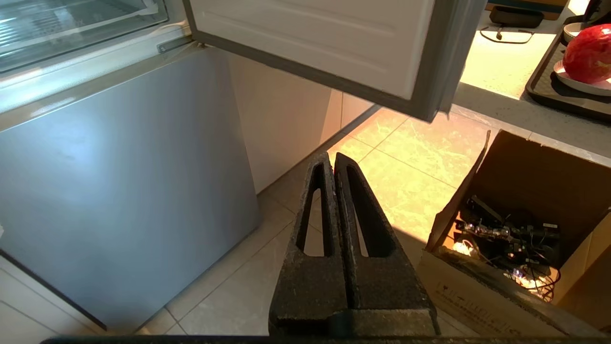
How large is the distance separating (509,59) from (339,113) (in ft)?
3.104

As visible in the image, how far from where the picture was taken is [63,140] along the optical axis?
1.935ft

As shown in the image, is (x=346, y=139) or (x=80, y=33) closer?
(x=80, y=33)

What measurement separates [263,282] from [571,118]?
98.0cm

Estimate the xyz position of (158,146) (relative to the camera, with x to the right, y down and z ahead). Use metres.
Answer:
(-0.364, -0.065, 0.749)

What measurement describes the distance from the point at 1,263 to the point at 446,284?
1114 millimetres

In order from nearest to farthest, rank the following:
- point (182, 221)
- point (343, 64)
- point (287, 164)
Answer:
point (343, 64)
point (182, 221)
point (287, 164)

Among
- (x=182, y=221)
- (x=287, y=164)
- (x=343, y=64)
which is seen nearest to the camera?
(x=343, y=64)

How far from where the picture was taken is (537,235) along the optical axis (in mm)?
1049

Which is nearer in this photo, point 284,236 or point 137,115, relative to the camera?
point 137,115

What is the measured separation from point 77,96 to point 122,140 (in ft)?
0.400

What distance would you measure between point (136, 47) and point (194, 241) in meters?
0.593

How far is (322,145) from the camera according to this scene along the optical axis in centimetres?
149.3

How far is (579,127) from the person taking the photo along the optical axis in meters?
0.406

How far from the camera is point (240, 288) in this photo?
1.090 meters

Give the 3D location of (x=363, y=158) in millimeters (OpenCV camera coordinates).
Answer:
(273, -73, 1508)

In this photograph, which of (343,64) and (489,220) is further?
(489,220)

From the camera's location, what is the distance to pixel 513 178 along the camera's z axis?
105.0 cm

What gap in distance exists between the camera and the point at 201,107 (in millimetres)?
787

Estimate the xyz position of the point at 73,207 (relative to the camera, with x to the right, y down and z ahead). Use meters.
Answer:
(-0.507, 0.073, 0.659)

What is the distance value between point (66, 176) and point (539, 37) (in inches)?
38.25

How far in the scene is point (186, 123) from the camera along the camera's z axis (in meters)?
0.777

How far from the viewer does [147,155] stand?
737 millimetres
